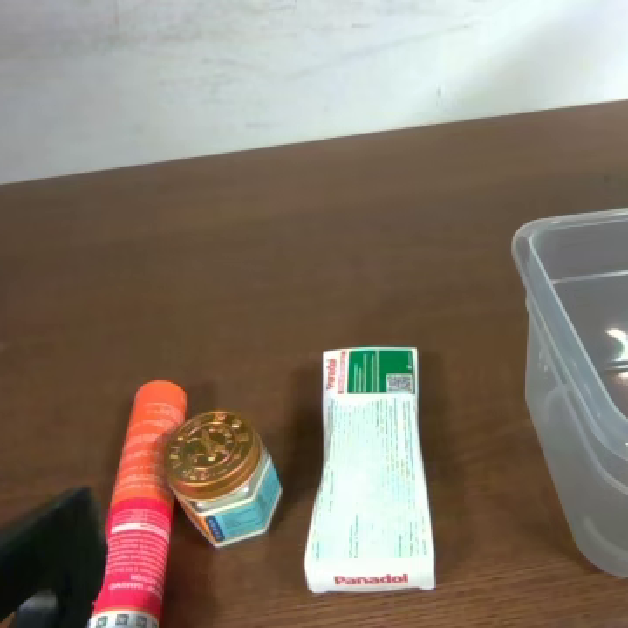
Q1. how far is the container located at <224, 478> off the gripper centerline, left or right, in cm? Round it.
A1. The lateral shift required before the jaws line up with the container located at <224, 478> is 6 cm to the left.

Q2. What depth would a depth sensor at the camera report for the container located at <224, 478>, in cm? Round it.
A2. The z-distance from the camera to the container located at <224, 478> is 23 cm.

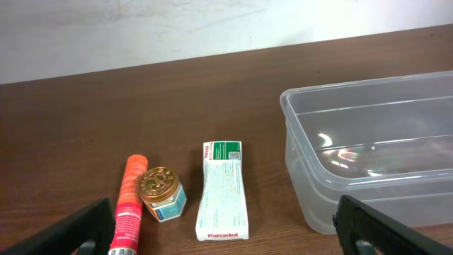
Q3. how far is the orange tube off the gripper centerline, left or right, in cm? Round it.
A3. The lateral shift required before the jaws line up with the orange tube is 10 cm to the left.

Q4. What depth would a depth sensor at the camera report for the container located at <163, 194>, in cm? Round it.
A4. The z-distance from the camera to the container located at <163, 194> is 23 cm.

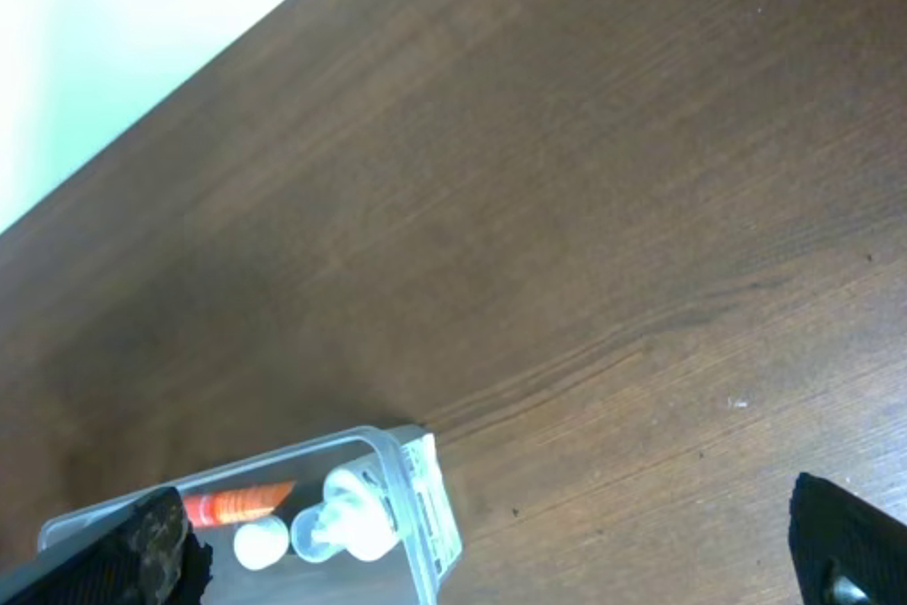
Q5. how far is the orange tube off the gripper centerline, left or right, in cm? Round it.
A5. The lateral shift required before the jaws line up with the orange tube is 18 cm to the left.

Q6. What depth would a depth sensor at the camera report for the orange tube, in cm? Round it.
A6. The z-distance from the camera to the orange tube is 47 cm.

